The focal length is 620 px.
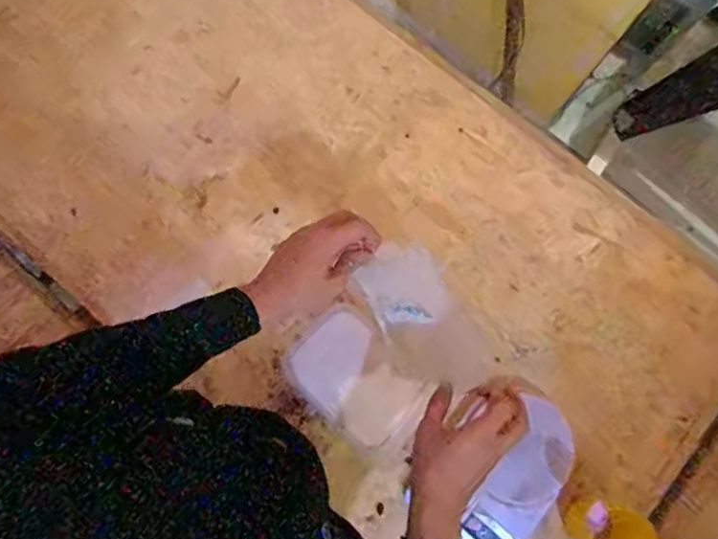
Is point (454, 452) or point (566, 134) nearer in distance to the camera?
point (454, 452)

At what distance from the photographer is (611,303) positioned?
33.06 inches

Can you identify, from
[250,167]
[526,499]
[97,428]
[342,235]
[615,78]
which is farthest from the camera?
[615,78]

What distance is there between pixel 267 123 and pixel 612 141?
1033 millimetres

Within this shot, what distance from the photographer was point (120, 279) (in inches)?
31.28

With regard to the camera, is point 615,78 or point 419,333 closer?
point 419,333

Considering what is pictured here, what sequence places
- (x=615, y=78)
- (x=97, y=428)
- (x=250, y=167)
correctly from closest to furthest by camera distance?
1. (x=97, y=428)
2. (x=250, y=167)
3. (x=615, y=78)

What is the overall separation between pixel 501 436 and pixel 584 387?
275 mm

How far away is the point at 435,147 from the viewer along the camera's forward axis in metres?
0.856

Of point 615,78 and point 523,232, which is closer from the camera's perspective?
point 523,232

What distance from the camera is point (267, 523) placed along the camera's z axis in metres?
0.530

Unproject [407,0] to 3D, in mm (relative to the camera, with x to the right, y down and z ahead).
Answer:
(113, -635, 1421)

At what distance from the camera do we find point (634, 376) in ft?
2.707

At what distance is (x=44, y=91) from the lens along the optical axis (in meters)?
0.859

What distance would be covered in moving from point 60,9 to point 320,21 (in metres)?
0.385

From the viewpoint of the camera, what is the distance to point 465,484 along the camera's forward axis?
590 millimetres

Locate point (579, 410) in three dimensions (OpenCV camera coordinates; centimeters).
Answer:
(28.3, 17.9, 81.3)

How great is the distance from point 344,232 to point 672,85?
1.222m

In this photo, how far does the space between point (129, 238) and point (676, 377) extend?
2.424 ft

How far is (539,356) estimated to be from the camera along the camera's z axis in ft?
2.671

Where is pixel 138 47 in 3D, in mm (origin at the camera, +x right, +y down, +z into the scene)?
(-322, -325, 875)

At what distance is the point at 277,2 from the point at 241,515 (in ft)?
2.282

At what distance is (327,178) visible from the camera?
838mm
